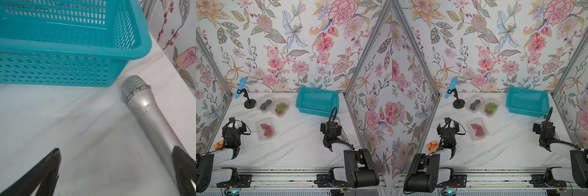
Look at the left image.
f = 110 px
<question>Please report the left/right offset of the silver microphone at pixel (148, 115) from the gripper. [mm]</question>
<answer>51mm to the right</answer>
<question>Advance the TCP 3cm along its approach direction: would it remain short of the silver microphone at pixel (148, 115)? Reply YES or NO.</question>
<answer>YES</answer>
